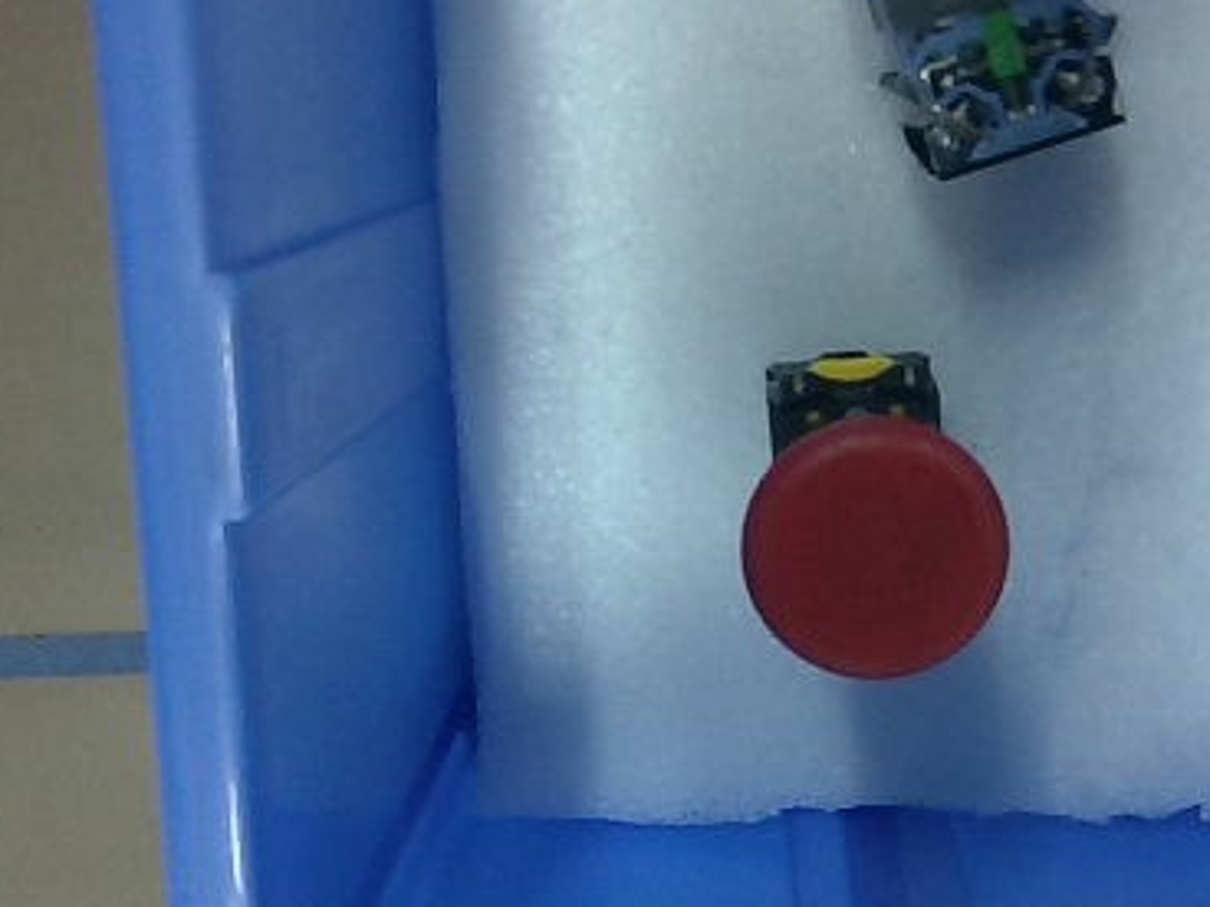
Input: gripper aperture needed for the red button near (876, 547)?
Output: About 4 cm, judging by the image.
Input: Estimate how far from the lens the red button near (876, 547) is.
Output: About 21 cm from the camera.
